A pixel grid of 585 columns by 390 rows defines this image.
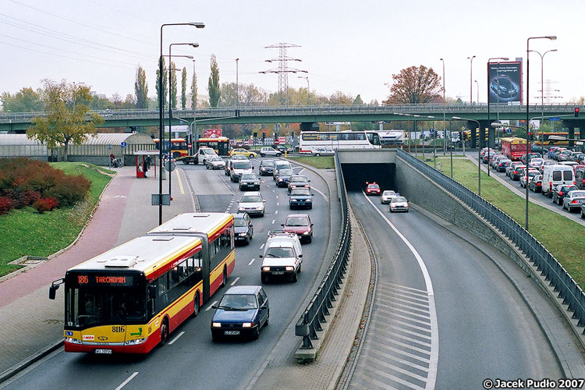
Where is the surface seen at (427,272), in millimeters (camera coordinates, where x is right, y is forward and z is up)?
(6525, 35062, -3764)

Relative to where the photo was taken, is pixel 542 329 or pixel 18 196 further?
pixel 18 196

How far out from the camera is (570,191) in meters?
54.0

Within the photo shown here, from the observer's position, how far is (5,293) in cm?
2845

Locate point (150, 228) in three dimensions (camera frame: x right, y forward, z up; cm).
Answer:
(-874, 4438, -208)

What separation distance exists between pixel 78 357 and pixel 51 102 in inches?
2475

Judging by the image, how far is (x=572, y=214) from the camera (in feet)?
169

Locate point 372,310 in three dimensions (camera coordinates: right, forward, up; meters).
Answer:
(3.01, 27.25, -4.34)

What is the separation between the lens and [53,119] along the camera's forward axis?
77750 mm

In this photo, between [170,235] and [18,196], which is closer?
[170,235]

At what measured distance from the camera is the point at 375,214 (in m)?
62.1

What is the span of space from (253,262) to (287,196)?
27056 mm

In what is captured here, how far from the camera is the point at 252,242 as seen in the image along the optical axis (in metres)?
42.3

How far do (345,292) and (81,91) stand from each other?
192 feet

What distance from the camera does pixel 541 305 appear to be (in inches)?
1094

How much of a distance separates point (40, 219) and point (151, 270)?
942 inches

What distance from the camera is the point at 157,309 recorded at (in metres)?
20.9

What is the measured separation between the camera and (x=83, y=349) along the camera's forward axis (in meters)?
19.8

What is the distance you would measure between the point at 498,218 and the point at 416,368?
79.2 ft

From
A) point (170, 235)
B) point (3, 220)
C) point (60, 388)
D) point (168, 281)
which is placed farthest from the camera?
point (3, 220)

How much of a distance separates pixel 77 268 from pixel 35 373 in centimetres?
299

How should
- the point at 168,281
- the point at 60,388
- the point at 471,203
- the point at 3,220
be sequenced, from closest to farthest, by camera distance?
1. the point at 60,388
2. the point at 168,281
3. the point at 3,220
4. the point at 471,203

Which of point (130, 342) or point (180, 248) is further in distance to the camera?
point (180, 248)
